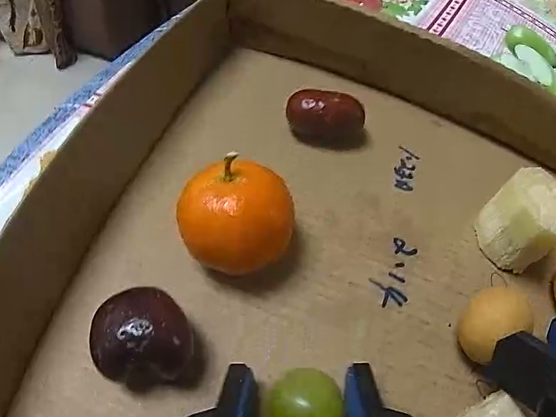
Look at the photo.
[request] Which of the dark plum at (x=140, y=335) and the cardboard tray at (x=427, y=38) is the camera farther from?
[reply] The cardboard tray is further.
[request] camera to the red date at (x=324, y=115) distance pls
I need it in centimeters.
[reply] 16.3 cm.
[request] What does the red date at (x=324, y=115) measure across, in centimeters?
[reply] 3.2 cm, roughly.
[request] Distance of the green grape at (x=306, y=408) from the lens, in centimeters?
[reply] 10.9 cm from the camera.
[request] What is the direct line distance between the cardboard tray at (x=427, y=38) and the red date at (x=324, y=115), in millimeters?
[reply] Somewhere around 60 mm.
